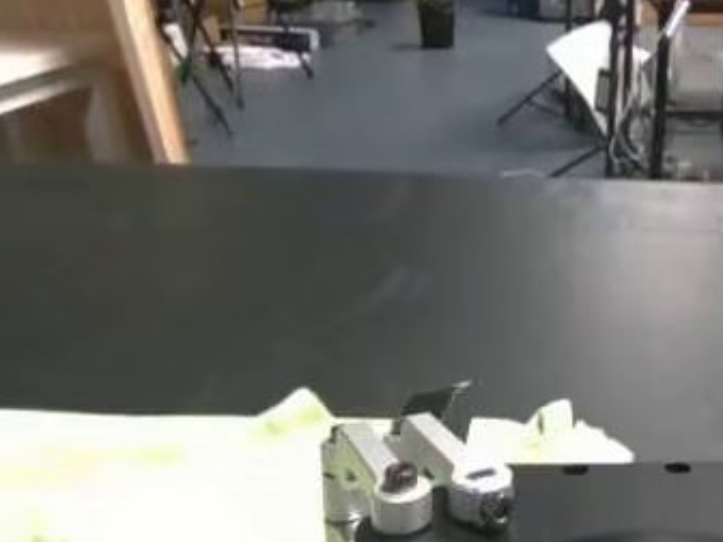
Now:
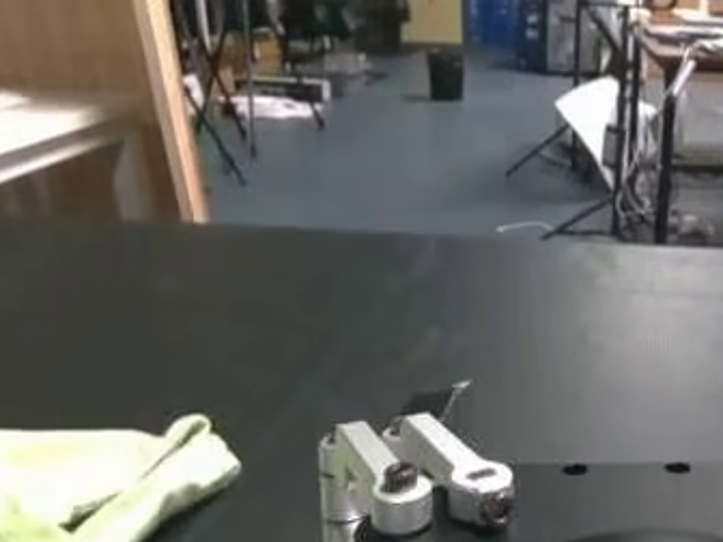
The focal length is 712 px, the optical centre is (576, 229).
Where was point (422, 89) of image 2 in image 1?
[413, 37]
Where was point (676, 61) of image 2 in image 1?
[670, 1]
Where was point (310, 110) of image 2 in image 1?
[298, 60]
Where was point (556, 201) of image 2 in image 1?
[549, 149]
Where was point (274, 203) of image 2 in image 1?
[263, 154]
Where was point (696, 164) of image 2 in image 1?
[691, 110]
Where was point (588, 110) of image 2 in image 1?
[580, 54]
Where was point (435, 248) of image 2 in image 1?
[408, 185]
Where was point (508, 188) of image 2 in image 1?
[501, 136]
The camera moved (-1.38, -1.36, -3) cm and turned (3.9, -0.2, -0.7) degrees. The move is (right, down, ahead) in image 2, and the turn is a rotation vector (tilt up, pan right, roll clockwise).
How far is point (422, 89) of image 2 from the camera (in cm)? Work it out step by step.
Match in image 1: (413, 37)
Lens distortion: small
With the camera's turn undone = (413, 37) rotated by (-3.9, 0.2, 0.7) degrees = (420, 86)
Disparity in y = 86 - 89 = -3 px, too small to triangulate
Depth: about 554.3 cm
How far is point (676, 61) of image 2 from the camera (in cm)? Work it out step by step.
Match in image 1: (670, 1)
Lens distortion: small
With the camera's turn undone = (670, 1) rotated by (-3.9, 0.2, 0.7) degrees = (673, 54)
Disparity in y = 54 - 61 = -7 px, too small to triangulate
Depth: about 215.9 cm
